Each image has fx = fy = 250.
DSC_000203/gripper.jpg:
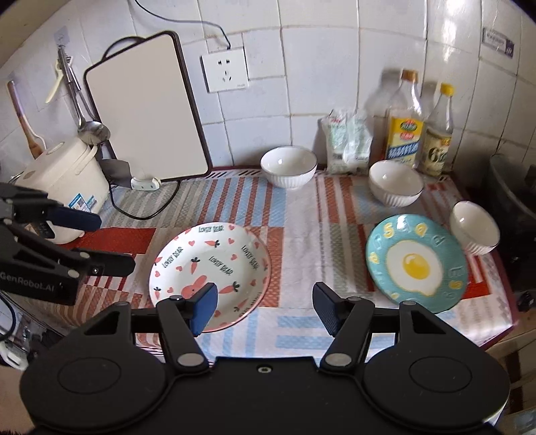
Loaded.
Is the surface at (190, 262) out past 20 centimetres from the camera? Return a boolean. true
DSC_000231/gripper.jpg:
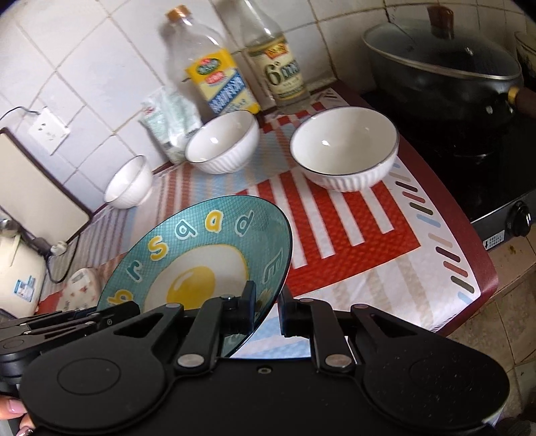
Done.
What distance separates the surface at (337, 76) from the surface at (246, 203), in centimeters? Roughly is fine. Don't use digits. thirty-eight centimetres
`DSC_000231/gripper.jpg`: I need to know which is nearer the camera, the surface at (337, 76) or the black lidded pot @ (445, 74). the black lidded pot @ (445, 74)
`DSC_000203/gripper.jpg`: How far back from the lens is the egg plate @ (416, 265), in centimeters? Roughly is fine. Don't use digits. thirty-seven centimetres
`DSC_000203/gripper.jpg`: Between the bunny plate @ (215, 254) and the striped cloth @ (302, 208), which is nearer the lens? the bunny plate
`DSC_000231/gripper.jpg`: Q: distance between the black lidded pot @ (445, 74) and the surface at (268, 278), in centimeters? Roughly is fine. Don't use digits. twenty-eight centimetres
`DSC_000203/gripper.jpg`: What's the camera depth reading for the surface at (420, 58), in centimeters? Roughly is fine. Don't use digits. thirty-four centimetres
